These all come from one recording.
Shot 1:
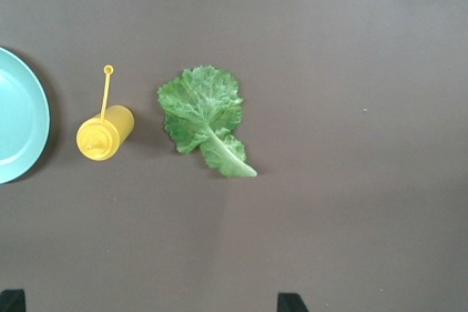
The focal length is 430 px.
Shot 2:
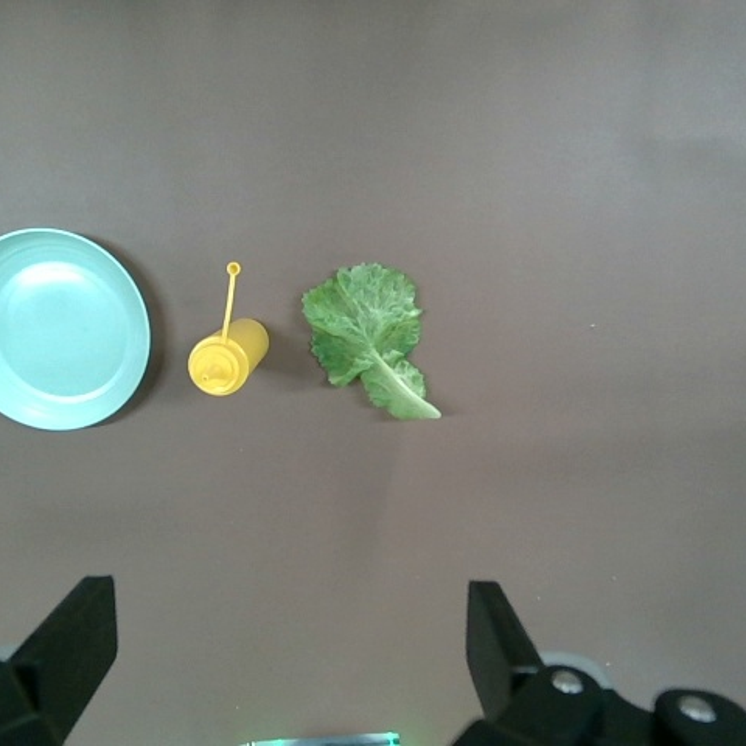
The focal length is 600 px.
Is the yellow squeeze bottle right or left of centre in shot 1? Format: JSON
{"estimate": "left"}

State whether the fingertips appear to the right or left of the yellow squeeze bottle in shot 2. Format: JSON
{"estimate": "right"}

